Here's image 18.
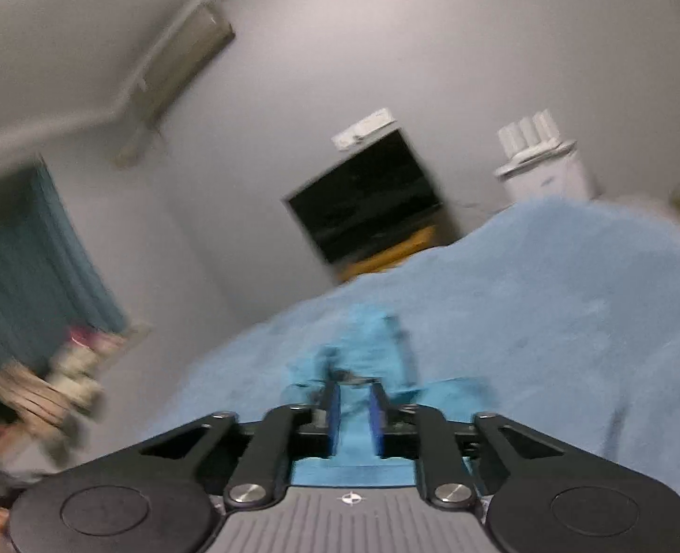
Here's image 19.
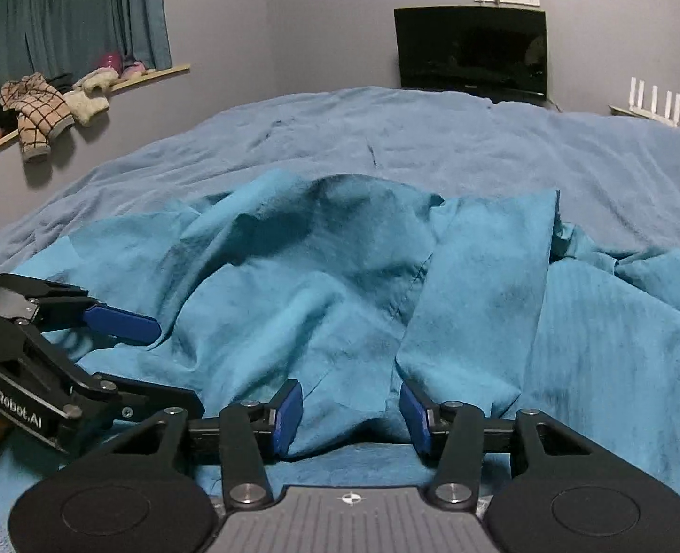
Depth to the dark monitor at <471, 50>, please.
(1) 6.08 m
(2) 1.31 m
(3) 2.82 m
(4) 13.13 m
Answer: (2) 1.31 m
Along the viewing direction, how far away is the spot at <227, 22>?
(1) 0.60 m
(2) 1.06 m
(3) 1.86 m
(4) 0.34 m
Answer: (3) 1.86 m
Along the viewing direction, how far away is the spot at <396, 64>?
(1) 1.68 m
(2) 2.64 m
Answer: (1) 1.68 m
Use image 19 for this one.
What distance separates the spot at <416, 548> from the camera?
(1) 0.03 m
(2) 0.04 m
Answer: (2) 0.04 m
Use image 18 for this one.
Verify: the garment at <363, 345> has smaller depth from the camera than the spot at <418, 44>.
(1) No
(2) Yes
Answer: (2) Yes
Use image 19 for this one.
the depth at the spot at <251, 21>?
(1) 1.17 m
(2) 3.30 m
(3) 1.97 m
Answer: (3) 1.97 m
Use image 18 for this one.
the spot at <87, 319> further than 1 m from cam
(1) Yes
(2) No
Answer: (1) Yes
